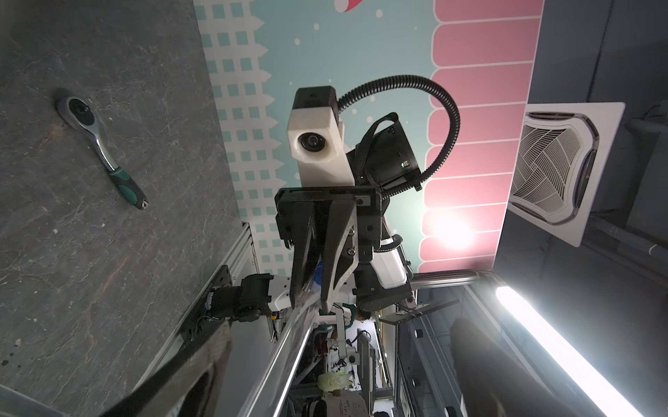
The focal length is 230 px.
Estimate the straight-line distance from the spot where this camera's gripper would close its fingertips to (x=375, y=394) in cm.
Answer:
3.5

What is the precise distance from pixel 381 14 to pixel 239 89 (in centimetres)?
44.2

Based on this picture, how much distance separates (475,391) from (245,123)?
76.8cm

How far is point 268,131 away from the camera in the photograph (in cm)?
72.1

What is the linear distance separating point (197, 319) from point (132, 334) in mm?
154

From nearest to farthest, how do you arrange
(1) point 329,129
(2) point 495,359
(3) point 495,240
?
(2) point 495,359 < (1) point 329,129 < (3) point 495,240

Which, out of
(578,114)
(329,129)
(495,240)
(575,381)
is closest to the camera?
(329,129)

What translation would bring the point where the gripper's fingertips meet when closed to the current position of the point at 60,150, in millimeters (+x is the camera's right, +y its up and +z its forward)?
(-314, 105, 169)

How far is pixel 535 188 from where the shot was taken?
200.4cm

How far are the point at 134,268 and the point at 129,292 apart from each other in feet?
0.108

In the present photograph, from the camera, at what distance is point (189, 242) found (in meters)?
0.486

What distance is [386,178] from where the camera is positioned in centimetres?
29.6

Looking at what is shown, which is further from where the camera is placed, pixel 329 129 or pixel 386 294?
pixel 386 294

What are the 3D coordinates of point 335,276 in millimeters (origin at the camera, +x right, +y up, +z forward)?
(-1, -61, 207)

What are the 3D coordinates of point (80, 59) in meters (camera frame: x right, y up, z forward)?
(-0.324, 0.170, 0.294)

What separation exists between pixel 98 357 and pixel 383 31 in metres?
0.837

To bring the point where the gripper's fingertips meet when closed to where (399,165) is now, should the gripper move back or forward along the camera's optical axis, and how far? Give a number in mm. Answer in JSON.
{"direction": "forward", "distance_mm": 197}

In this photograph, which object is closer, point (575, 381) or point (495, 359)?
point (495, 359)

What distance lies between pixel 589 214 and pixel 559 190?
23.0 centimetres

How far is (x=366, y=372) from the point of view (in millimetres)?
69

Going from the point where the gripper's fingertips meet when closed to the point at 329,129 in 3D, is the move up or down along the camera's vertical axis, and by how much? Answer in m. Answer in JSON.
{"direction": "up", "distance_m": 0.099}

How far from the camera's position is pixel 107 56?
331mm

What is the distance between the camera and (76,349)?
0.266m

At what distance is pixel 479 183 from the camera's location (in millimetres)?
800

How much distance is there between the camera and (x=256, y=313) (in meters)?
0.519

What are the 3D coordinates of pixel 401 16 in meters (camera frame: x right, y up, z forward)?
(0.176, 0.478, 0.638)

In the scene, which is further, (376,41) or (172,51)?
(376,41)
